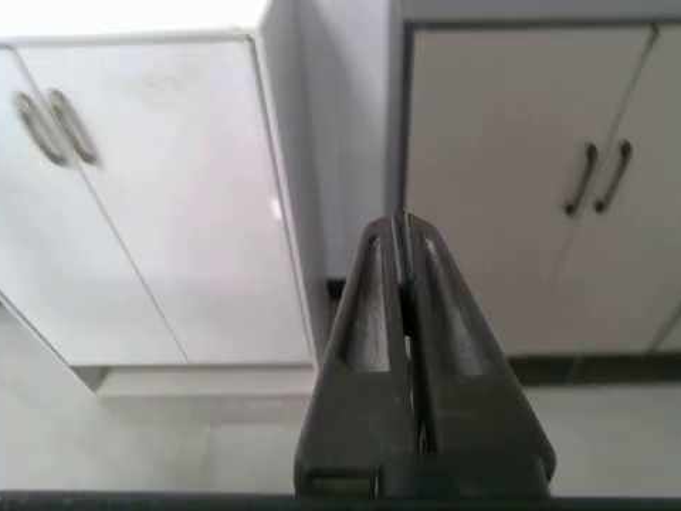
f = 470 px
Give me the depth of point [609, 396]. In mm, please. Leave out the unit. 1098
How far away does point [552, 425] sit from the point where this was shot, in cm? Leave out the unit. 106.0
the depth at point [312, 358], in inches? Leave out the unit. 42.4
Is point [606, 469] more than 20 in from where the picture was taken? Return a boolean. true
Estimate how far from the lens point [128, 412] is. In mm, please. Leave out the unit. 1120
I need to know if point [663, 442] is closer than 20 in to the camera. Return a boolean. false
